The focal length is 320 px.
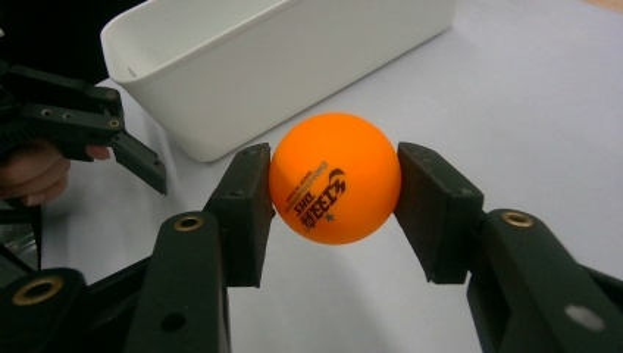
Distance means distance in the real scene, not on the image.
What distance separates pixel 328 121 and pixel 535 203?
0.16 metres

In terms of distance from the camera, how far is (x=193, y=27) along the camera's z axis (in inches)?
10.56

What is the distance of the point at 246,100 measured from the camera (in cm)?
23.3

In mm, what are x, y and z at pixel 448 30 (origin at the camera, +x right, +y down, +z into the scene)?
(128, -136, 296)

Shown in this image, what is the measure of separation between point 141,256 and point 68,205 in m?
0.11

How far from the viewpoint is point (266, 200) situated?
0.10 metres

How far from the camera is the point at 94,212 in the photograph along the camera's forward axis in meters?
0.26

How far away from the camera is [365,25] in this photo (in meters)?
0.24

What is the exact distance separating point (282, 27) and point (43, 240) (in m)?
0.26

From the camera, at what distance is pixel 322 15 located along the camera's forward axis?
0.22m

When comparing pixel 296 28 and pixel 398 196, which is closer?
pixel 398 196

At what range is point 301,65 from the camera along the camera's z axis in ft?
0.77

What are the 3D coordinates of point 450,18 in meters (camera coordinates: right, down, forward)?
(0.123, -0.139, 0.280)

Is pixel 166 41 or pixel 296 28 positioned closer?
pixel 296 28

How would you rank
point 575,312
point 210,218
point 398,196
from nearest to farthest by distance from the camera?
1. point 575,312
2. point 210,218
3. point 398,196

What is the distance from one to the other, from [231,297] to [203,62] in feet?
0.48

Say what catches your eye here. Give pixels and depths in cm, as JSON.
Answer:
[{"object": "orange ping-pong ball", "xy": [334, 177], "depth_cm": 8.7}, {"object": "bin", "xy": [243, 66], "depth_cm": 21.3}]

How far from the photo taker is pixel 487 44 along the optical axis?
27.4cm
